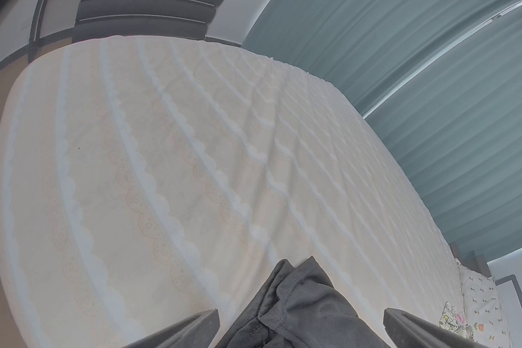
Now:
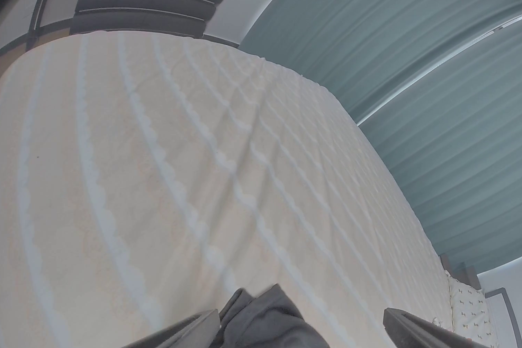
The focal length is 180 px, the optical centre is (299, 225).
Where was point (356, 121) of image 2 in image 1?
[362, 114]
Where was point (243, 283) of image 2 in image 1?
[283, 255]
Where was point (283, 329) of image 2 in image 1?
[320, 294]
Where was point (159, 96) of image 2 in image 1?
[189, 96]
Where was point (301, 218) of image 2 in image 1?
[324, 203]
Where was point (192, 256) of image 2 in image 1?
[240, 233]
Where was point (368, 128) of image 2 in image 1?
[374, 121]
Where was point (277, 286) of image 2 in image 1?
[312, 258]
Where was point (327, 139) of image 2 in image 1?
[338, 132]
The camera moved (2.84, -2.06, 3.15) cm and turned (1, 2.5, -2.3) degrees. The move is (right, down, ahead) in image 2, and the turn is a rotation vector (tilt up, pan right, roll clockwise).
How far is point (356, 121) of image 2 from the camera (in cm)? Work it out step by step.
Same point in image 1: (362, 114)
Lens distortion: too large to triangulate
Depth ~ 129.6 cm
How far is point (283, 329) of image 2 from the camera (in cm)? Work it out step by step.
Same point in image 1: (320, 294)
Lens distortion: too large to triangulate
Depth ~ 17.3 cm
